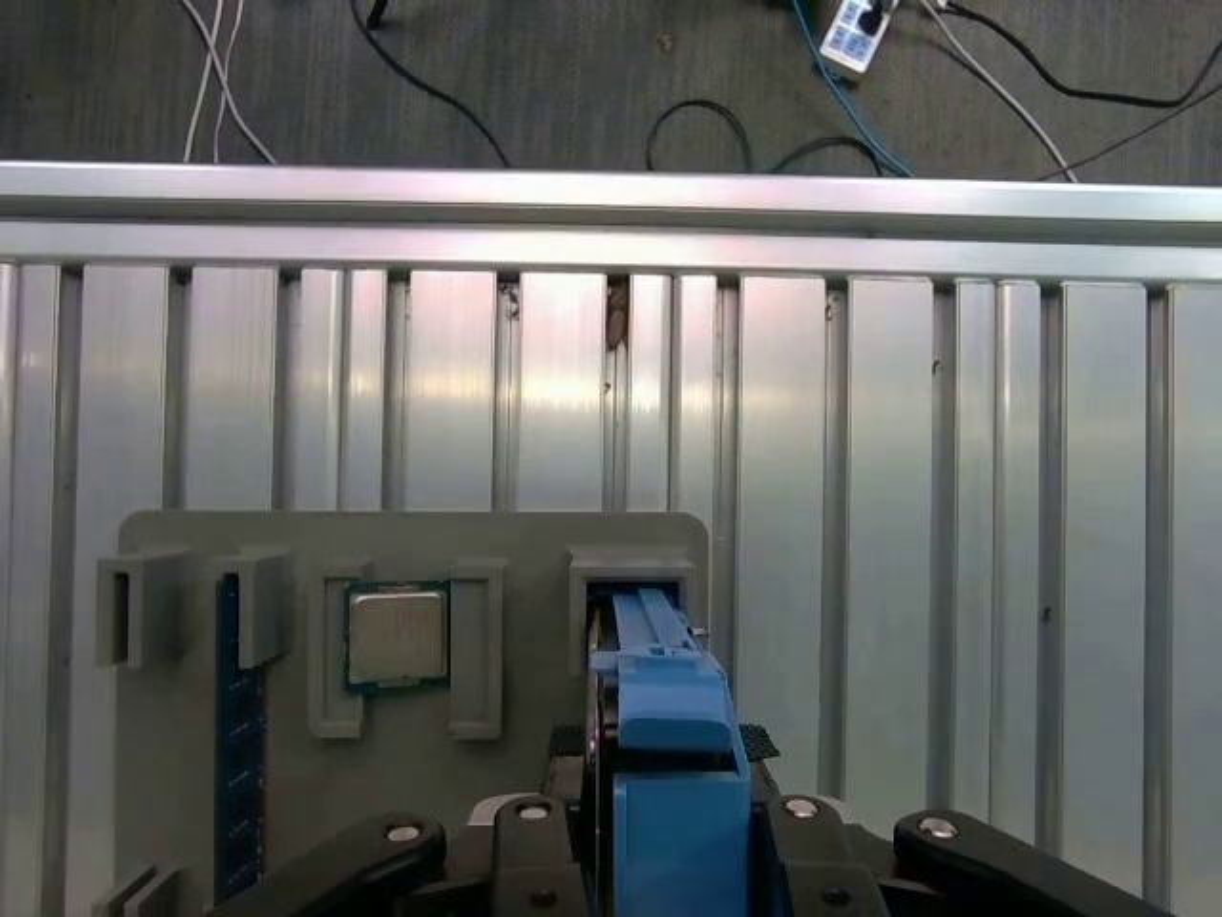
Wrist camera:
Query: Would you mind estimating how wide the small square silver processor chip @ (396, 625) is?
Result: about 3.2 cm
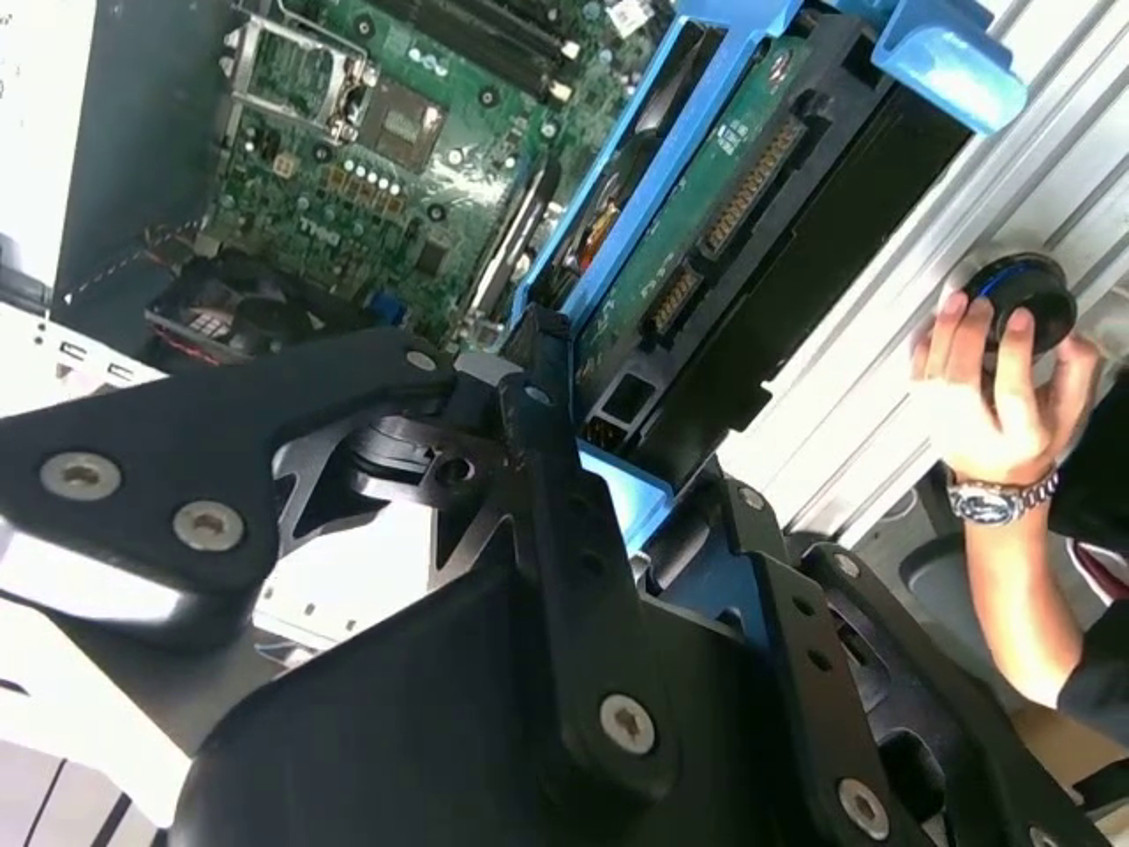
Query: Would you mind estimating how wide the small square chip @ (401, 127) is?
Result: about 4.2 cm
